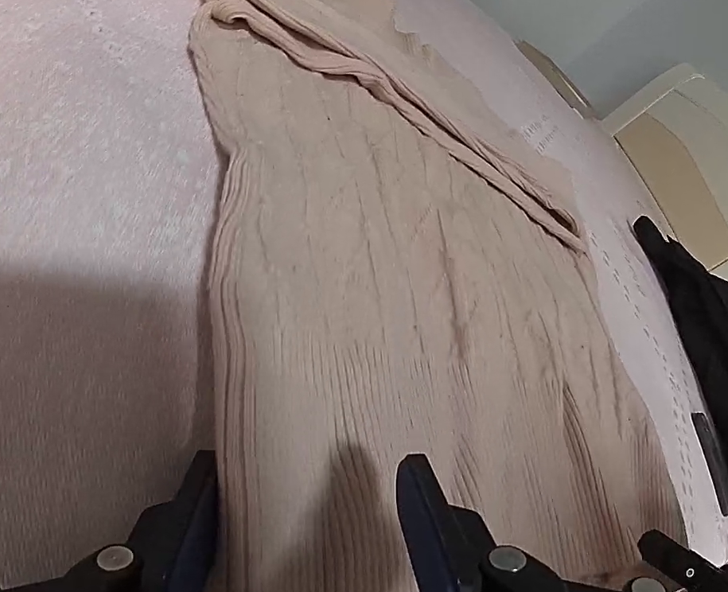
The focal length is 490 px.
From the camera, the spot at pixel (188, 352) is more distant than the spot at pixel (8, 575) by 5.9 centimeters.
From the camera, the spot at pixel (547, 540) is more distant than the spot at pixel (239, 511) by 6.8 centimeters.
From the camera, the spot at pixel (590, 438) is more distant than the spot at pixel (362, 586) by 11.7 centimeters.
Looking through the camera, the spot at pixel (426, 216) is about 24.1 centimeters away.
